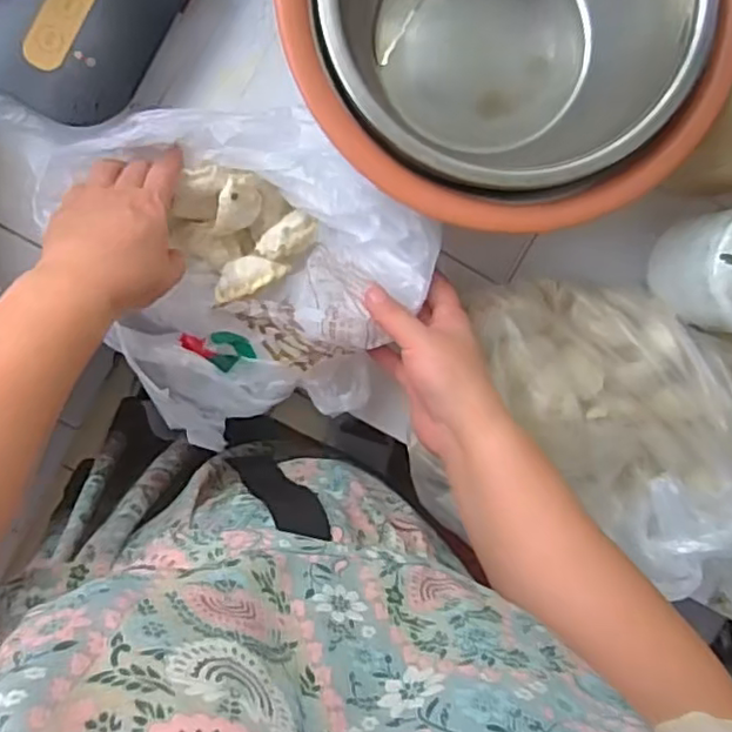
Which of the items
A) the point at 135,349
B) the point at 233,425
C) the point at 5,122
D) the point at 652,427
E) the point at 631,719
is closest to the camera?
the point at 631,719

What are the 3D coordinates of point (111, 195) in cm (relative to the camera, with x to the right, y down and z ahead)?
(-16.3, -10.9, 45.5)

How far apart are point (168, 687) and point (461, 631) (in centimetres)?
13.8

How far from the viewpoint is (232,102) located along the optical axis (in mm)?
548

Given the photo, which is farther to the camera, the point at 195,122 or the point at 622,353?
the point at 622,353

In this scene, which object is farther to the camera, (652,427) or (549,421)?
(652,427)

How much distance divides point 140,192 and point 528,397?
300 mm

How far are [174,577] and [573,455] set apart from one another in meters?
0.324

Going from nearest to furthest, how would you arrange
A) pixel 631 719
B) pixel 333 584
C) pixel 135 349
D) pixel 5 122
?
pixel 631 719 → pixel 333 584 → pixel 135 349 → pixel 5 122

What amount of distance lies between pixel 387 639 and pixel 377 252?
257 millimetres

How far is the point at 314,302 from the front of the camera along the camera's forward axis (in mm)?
508

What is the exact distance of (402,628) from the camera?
33.5cm

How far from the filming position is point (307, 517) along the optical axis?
0.419m

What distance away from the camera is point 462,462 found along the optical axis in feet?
1.437

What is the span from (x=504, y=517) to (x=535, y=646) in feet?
0.348

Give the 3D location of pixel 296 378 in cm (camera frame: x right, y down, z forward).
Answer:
(-5.2, 0.9, 53.3)

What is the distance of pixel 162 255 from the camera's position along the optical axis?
18.15 inches

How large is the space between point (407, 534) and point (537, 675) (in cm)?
15.9

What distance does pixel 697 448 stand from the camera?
1.870 ft

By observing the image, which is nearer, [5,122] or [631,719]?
[631,719]

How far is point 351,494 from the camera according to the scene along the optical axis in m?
0.474

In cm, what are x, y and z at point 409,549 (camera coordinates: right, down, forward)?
(2.4, 10.9, 43.7)

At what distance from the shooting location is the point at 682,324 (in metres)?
0.573
